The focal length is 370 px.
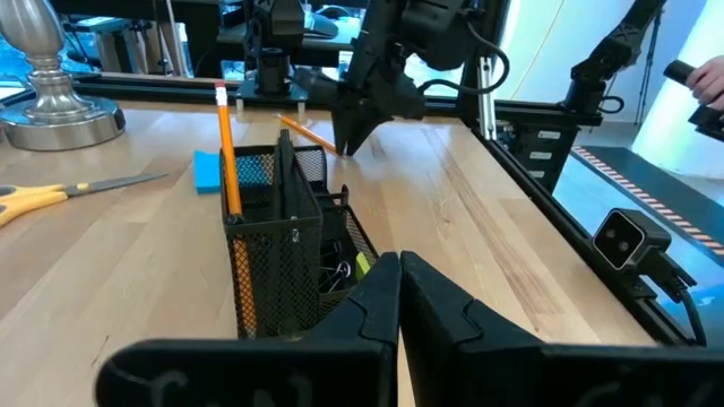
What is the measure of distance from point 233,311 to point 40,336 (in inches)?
4.73

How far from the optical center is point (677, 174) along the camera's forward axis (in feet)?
7.713

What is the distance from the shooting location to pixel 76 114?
1.525 ft

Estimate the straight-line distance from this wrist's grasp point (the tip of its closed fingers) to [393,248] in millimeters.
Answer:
238

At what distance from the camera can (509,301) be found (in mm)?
300

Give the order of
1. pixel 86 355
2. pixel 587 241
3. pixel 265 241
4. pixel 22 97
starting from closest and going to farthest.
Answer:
pixel 265 241 → pixel 86 355 → pixel 587 241 → pixel 22 97

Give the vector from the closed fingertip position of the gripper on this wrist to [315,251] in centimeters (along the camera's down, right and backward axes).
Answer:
(0.7, -4.0, -11.2)

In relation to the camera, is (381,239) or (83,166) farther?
(83,166)

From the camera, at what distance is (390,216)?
1.284ft

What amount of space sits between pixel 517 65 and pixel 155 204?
3.006 meters

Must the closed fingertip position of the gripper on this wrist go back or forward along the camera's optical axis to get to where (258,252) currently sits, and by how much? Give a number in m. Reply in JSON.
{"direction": "forward", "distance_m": 0.097}

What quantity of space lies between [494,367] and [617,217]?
0.357m

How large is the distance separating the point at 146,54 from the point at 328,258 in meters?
2.343

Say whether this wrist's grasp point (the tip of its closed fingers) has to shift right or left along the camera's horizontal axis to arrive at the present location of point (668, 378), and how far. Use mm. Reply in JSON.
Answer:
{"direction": "right", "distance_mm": 19}

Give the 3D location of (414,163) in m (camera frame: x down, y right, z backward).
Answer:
(-0.061, 0.068, -0.507)

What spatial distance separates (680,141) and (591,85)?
92.49 inches

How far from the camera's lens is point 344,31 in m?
1.023

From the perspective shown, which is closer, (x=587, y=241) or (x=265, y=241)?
(x=265, y=241)

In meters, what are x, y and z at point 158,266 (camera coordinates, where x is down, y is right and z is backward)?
(0.048, -0.171, -0.301)

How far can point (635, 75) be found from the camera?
288.2cm

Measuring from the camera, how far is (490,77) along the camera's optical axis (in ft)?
2.050

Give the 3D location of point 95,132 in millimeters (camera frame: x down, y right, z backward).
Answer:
(-97, -351, -471)

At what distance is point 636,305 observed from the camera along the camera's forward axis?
30.5 cm

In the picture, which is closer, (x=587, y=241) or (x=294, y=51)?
(x=587, y=241)

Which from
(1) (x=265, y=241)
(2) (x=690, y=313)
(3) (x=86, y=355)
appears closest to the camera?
(1) (x=265, y=241)

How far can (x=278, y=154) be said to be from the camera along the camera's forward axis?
0.886ft

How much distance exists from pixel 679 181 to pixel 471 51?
262.8 cm
